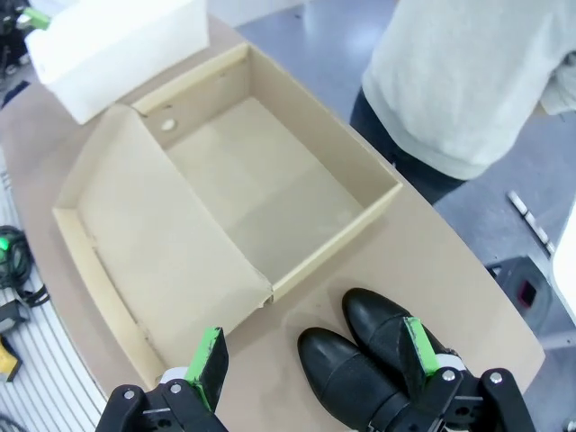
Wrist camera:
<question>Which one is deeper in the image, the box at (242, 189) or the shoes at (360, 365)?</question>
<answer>box</answer>
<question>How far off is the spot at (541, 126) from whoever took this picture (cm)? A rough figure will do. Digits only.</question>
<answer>155</answer>
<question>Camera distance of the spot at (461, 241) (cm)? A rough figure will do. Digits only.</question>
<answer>45</answer>
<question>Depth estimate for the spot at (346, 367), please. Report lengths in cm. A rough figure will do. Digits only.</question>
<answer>36</answer>
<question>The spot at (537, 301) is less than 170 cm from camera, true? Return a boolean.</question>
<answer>true</answer>
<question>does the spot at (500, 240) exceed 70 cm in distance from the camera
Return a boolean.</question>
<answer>true</answer>
